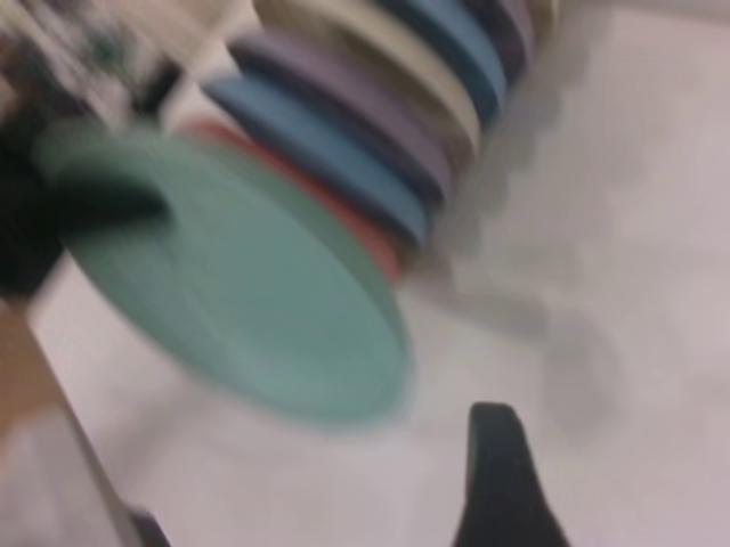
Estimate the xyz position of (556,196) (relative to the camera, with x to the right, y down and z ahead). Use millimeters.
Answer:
(139, -58, 490)

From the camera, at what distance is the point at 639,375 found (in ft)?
1.350

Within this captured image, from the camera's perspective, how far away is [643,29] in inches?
19.33

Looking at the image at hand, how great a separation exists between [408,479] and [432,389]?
65 millimetres

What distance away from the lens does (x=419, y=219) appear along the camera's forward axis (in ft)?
1.491

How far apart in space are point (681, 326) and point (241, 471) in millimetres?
370

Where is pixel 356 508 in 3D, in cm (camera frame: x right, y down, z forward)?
(-0.2, 16.8, 50.8)

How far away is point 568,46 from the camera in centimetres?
52.8

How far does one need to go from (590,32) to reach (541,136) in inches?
3.40

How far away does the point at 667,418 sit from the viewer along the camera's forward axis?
0.394 m

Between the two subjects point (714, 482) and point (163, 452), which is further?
point (163, 452)

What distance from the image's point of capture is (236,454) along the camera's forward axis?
23.85 inches

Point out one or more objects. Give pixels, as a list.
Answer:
- green plate [252,286]

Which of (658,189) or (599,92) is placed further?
(599,92)

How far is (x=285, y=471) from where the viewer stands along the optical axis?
1.848ft

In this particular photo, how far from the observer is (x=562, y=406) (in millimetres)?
435

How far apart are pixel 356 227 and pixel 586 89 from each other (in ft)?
0.657

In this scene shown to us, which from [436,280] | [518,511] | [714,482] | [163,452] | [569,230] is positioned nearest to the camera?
[518,511]
